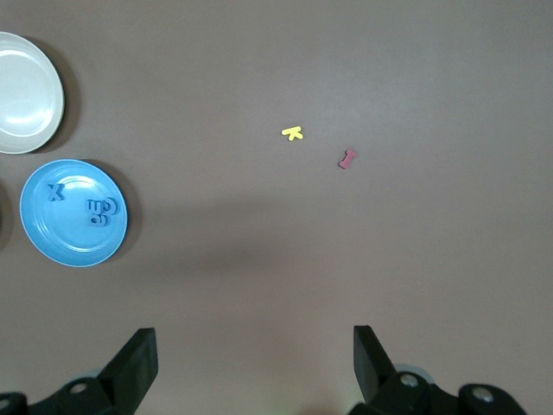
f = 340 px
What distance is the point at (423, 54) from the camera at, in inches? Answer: It's 21.6 in away.
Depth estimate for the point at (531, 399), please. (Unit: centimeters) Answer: 65.1 cm, roughly.
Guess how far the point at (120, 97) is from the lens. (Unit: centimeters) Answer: Somewhere near 58.5 cm.
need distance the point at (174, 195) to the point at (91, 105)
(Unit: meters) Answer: Roughly 0.216 m.
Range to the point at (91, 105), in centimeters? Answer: Roughly 59.1 cm.
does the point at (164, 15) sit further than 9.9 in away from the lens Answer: yes
